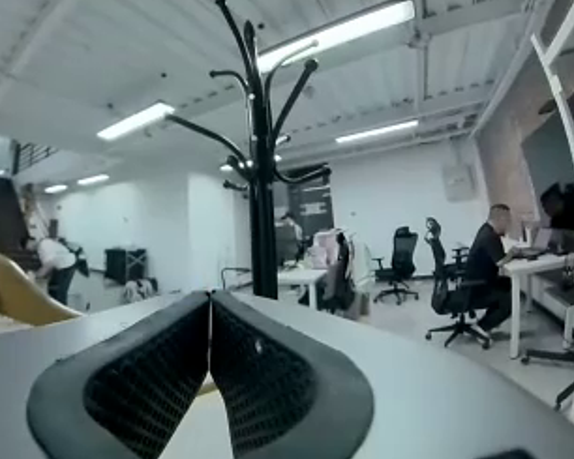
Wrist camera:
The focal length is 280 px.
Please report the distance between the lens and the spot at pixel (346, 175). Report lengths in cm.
Maybe 555.4 cm.

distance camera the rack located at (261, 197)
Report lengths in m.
0.539 m from the camera.

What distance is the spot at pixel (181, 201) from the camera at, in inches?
I'd say 170.4 in.

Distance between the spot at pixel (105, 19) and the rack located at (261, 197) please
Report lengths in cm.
It's about 216.8 cm.

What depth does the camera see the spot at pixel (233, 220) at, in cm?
It's roughly 501.6 cm from the lens.

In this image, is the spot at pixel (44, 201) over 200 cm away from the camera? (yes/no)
yes

